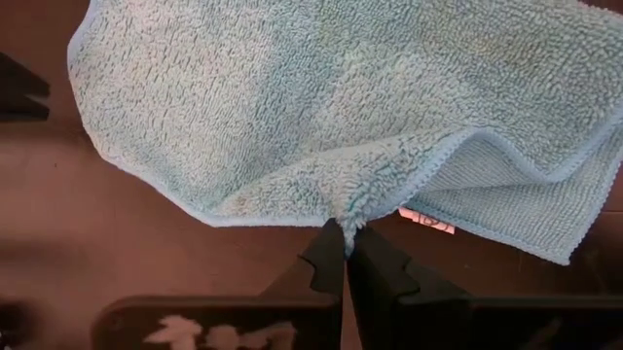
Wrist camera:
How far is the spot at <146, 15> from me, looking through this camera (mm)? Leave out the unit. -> 205
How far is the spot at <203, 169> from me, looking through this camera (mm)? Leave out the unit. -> 199
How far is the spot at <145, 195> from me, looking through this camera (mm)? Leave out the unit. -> 237
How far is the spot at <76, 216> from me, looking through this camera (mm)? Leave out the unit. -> 270
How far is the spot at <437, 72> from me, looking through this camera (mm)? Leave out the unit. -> 147
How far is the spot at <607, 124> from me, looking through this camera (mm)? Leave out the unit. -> 122
